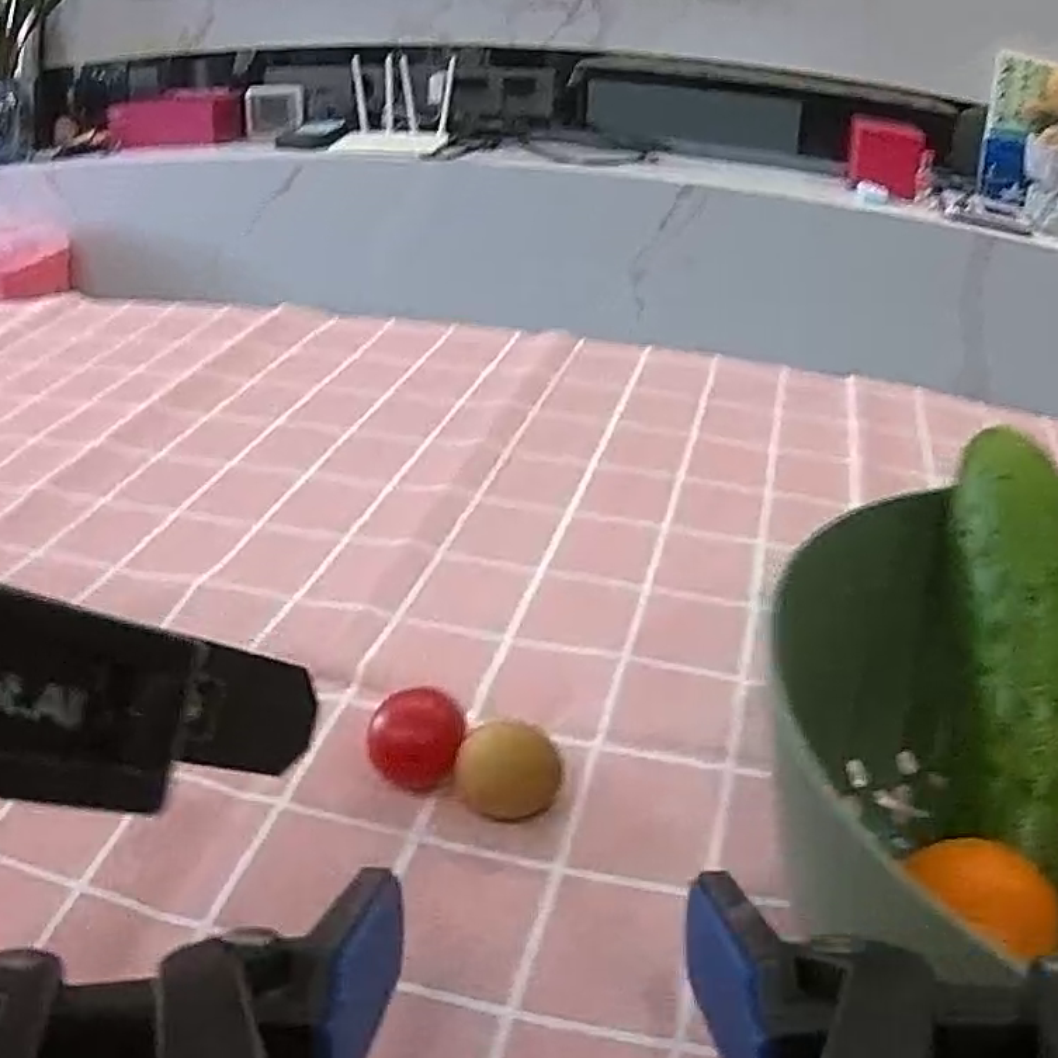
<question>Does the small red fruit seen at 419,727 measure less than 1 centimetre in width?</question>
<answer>no</answer>
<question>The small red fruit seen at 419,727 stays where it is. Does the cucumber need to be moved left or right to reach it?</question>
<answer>left</answer>
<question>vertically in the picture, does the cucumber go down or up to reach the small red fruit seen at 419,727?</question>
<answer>down</answer>
